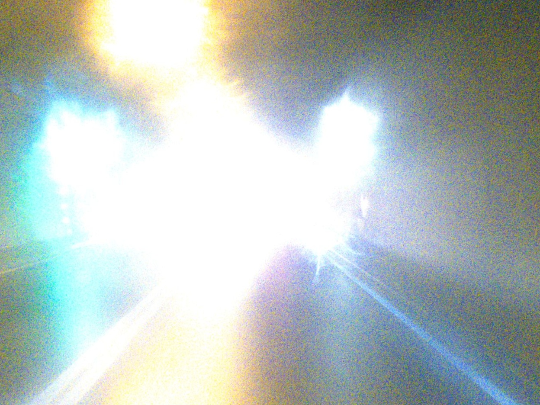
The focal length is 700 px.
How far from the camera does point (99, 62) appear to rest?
1858cm

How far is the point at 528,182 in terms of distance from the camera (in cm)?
963

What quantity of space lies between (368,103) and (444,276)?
951 centimetres

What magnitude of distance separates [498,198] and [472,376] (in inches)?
192

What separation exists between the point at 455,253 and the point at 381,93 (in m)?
6.76

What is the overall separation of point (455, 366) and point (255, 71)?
15.0 metres

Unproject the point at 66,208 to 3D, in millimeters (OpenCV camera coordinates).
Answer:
(-7197, 201, 24811)

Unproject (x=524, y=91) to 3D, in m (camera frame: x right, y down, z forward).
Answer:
(3.51, -1.46, 9.61)

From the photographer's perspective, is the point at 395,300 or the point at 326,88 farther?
the point at 326,88

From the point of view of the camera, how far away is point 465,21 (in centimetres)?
1109

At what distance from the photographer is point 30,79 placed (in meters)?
19.1

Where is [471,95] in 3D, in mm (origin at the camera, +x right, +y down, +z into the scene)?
(3436, -1736, 11886)

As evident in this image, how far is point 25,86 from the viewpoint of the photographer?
18723 millimetres

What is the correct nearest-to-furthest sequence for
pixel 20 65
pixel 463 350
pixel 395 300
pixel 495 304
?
pixel 463 350, pixel 495 304, pixel 395 300, pixel 20 65

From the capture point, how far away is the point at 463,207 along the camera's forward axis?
40.8 ft

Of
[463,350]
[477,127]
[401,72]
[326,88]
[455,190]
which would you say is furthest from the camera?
[326,88]

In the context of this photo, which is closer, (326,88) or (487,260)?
(487,260)

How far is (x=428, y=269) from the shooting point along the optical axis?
1370cm

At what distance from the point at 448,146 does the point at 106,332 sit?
8314 millimetres

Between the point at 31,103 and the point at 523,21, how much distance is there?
1487 cm

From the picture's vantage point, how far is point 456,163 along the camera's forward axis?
42.4ft

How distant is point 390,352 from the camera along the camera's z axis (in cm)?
713

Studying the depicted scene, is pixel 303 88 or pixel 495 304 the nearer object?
pixel 495 304
